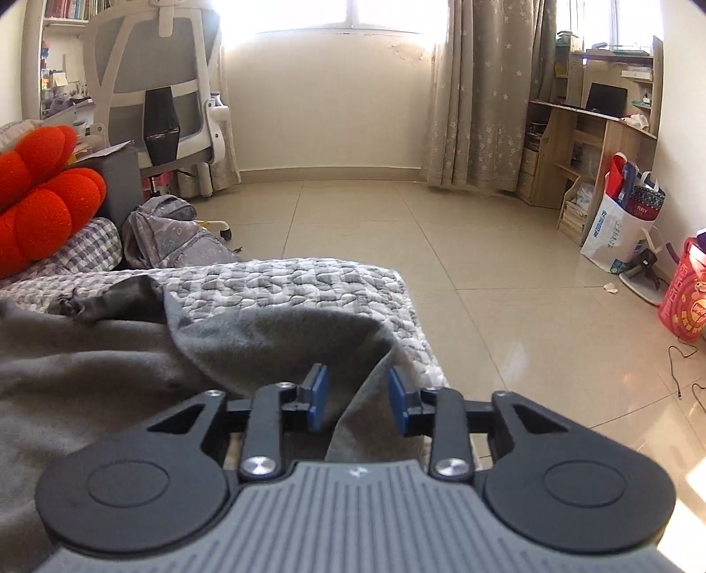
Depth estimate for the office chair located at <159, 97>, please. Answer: The distance between the camera and the office chair located at <159, 97> comes out to 29.7 inches.
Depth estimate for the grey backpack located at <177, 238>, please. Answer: The distance between the camera and the grey backpack located at <177, 238> comes out to 29.6 inches.
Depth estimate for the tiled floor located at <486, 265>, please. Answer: The distance between the camera and the tiled floor located at <486, 265> comes out to 48.0 inches.
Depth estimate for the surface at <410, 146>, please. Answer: The distance between the camera and the surface at <410, 146> comes out to 80.3 inches.
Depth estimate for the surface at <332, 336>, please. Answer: The distance between the camera and the surface at <332, 336> comes out to 8.1 inches.
